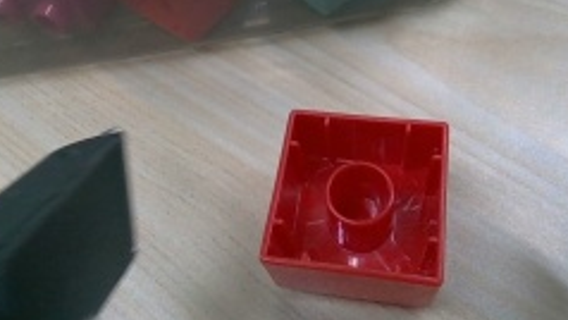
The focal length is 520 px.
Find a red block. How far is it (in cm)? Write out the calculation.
Pixel: (354, 242)
Edges: (272, 201), (446, 215)
Apparent span = sqrt((446 - 272)^2 + (215 - 201)^2) = 175 px
Physical span ≈ 3.2 cm
Distance = focal length * physical span / apparent span = 520 * 3.2 / 175 = 9.5 cm
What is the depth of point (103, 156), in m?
0.074
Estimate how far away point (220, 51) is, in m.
0.147
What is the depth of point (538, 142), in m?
0.124
